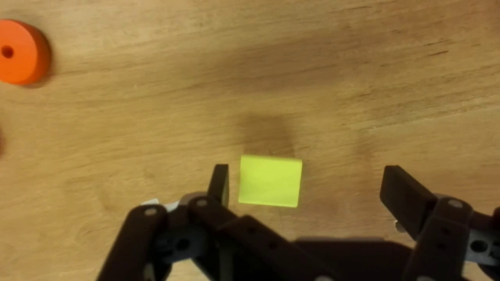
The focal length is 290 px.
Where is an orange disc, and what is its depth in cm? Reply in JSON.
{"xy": [25, 49], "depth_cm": 16.8}
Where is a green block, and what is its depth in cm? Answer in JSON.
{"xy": [270, 174], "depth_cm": 15.8}
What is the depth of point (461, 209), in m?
0.11
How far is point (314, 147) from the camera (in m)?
0.18
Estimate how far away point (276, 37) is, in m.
0.17
